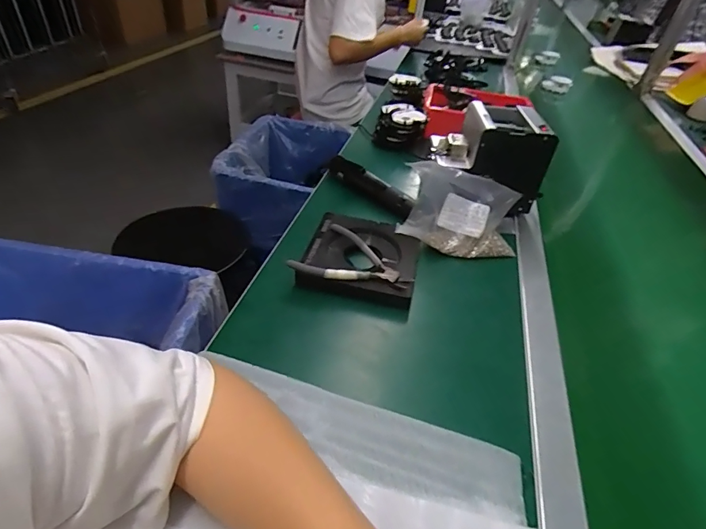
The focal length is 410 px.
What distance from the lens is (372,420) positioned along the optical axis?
39.6cm

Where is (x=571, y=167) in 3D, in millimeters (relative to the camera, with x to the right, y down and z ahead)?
(843, -374, 1580)

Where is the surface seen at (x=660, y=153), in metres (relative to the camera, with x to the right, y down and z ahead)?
(1.022, -0.370, 1.360)

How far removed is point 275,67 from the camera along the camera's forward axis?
6.086 ft

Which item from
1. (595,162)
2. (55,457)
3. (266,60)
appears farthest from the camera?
(266,60)

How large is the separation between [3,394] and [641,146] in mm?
1742

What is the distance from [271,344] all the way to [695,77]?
1591 millimetres

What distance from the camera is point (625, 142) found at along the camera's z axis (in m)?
1.452

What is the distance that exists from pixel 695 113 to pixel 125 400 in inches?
63.53

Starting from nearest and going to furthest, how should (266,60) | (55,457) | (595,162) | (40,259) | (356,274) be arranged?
1. (55,457)
2. (356,274)
3. (40,259)
4. (595,162)
5. (266,60)

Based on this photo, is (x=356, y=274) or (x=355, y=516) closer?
(x=355, y=516)

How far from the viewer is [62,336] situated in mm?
261

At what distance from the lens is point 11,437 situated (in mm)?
184

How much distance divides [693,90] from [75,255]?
1779 mm

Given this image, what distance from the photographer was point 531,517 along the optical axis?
0.343 meters

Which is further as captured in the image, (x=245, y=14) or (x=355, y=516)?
(x=245, y=14)

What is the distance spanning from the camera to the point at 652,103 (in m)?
1.349

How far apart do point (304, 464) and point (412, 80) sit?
0.909 metres

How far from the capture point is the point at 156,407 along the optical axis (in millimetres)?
266

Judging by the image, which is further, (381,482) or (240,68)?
(240,68)

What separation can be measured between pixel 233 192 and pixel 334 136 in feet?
1.401

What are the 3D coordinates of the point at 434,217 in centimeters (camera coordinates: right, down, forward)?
(11.7, -6.7, 58.8)

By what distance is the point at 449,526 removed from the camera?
12.71 inches
